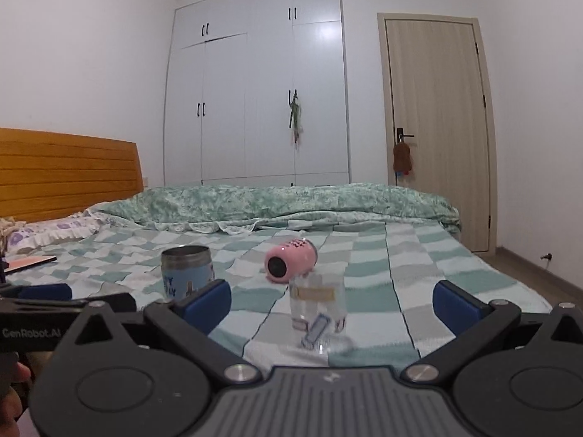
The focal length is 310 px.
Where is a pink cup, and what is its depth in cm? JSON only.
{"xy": [291, 258], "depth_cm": 60.7}
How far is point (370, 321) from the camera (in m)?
0.410
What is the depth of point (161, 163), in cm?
253.7
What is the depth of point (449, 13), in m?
2.216
